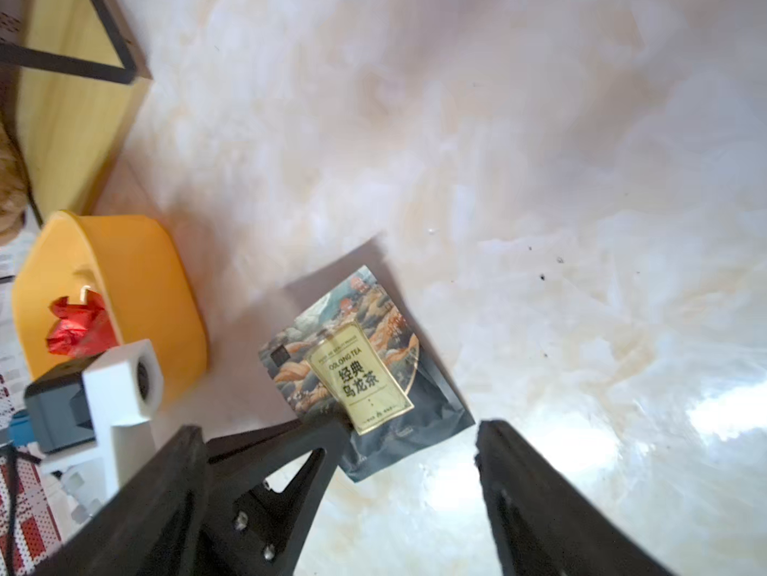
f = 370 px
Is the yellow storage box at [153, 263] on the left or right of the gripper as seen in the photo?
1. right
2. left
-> 2
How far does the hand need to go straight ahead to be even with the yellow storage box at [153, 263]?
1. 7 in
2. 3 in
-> 1
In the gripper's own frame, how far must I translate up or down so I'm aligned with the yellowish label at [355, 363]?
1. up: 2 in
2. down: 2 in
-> 2
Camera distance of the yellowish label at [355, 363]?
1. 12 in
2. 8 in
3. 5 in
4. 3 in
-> 2
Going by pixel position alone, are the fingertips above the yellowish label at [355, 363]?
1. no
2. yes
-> 1
